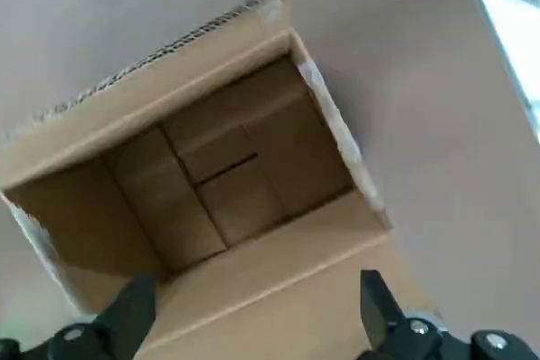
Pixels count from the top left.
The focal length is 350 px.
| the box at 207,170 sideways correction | Left 11 centimeters |
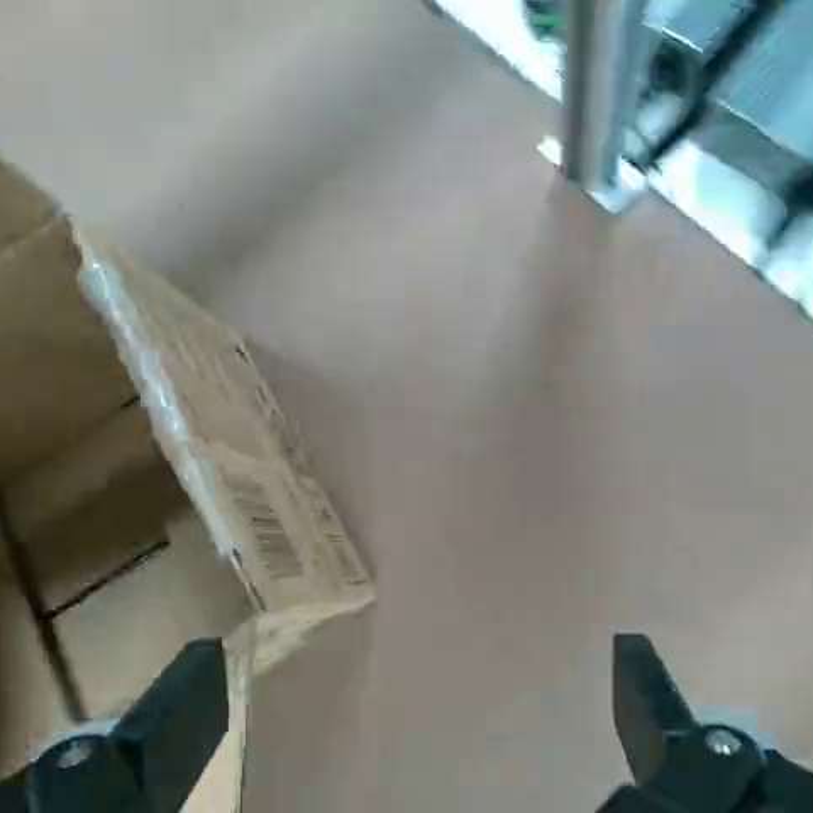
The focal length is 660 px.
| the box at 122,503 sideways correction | Left 25 centimeters |
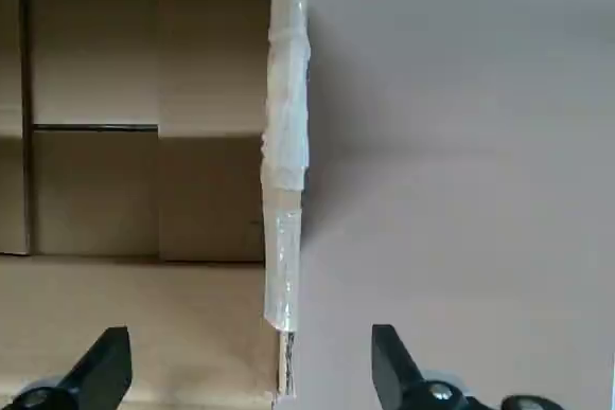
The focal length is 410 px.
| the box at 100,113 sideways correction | Left 14 centimeters |
